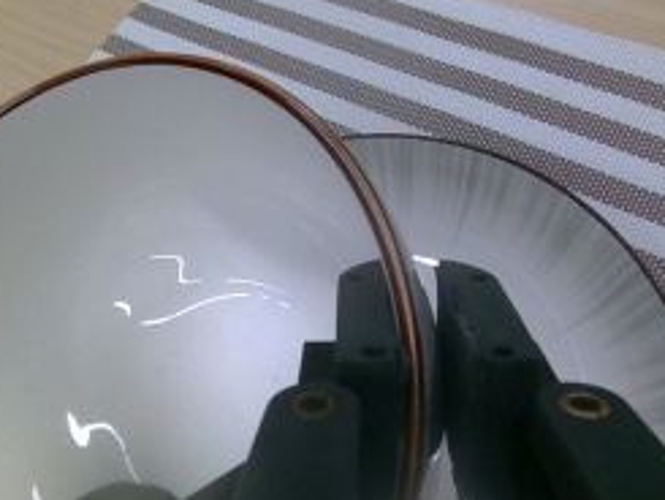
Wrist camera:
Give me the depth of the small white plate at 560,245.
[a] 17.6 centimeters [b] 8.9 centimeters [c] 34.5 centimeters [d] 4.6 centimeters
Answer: [a] 17.6 centimeters
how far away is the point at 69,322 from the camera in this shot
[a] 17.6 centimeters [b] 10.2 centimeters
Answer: [a] 17.6 centimeters
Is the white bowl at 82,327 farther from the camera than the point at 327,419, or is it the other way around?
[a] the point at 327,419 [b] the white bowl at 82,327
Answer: [b] the white bowl at 82,327
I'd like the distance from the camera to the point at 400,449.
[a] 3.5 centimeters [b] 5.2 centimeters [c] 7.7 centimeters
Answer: [c] 7.7 centimeters
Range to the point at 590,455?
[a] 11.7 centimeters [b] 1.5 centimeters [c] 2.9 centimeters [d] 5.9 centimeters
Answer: [d] 5.9 centimeters
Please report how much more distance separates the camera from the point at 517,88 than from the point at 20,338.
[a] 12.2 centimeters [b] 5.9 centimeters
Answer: [b] 5.9 centimeters
